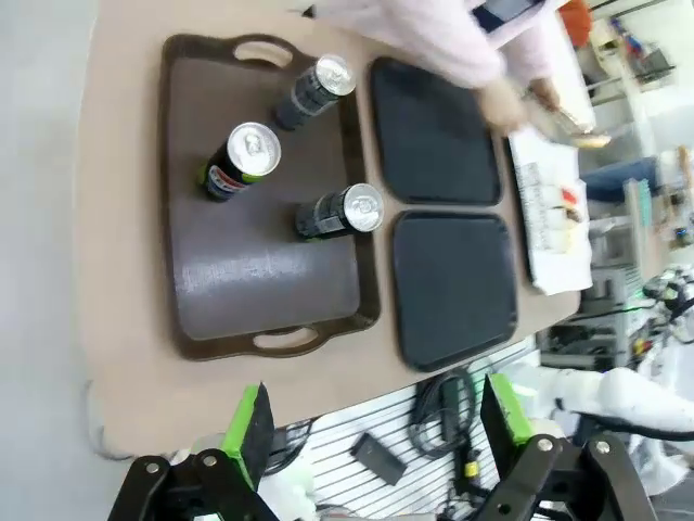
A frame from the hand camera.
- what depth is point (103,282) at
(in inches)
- 13.9 inches
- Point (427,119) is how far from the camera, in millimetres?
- 659 millimetres
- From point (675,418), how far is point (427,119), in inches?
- 32.8 inches
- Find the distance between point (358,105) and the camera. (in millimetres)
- 561 millimetres
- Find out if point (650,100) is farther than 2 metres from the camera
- yep
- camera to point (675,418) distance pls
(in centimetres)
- 62.4 centimetres
